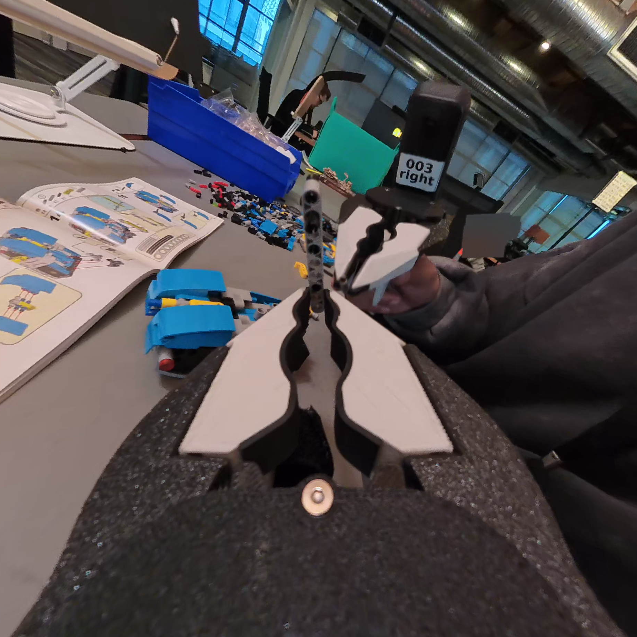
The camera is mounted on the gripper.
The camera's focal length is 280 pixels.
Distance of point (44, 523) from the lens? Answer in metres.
about 0.120 m
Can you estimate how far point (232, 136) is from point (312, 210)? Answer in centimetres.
about 54.8 cm
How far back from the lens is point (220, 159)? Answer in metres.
about 0.557 m
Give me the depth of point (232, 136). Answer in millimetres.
about 527 mm
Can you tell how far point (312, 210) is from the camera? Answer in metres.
about 0.103 m
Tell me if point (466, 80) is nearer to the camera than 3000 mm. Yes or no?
no
